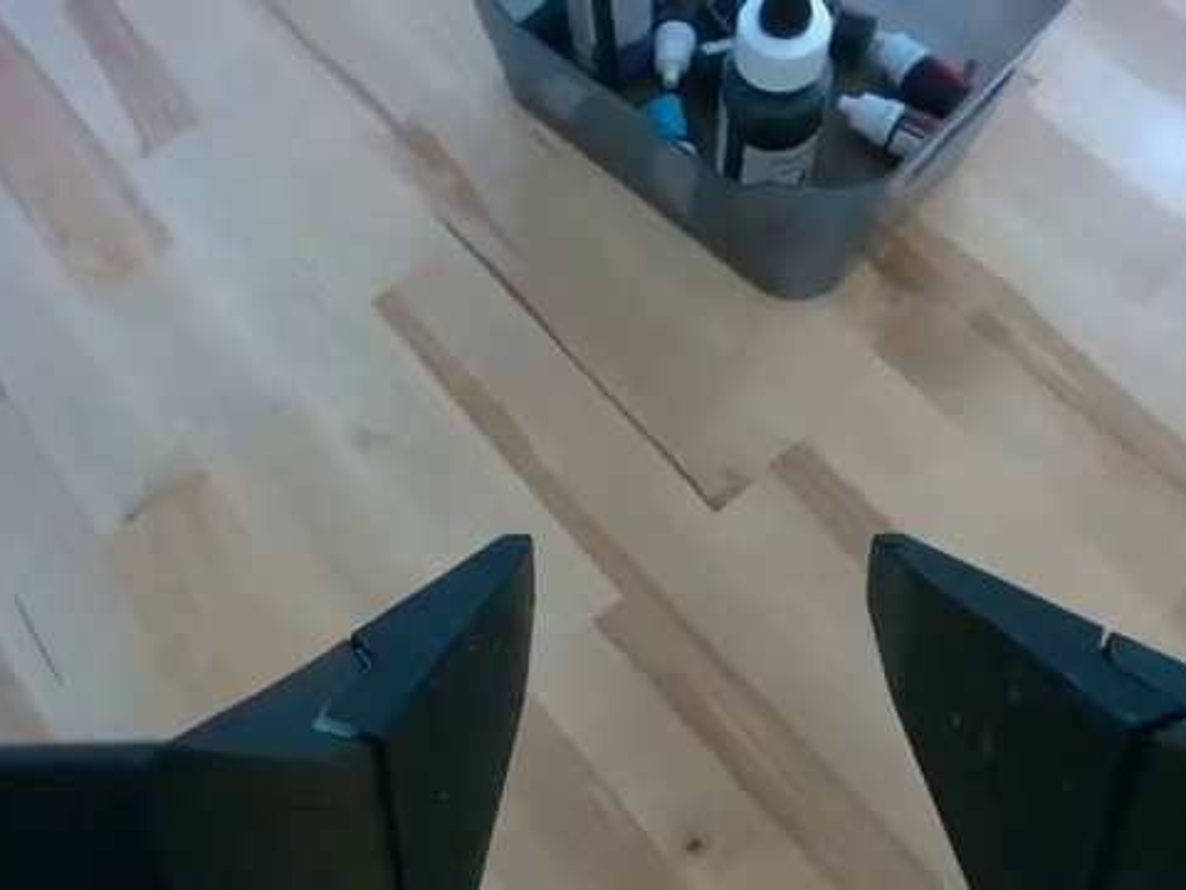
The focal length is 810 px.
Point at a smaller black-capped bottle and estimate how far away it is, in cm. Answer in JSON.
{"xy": [777, 65], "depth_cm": 23.6}
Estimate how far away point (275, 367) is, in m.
0.317
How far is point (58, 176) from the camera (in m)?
0.351
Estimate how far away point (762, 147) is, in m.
0.266
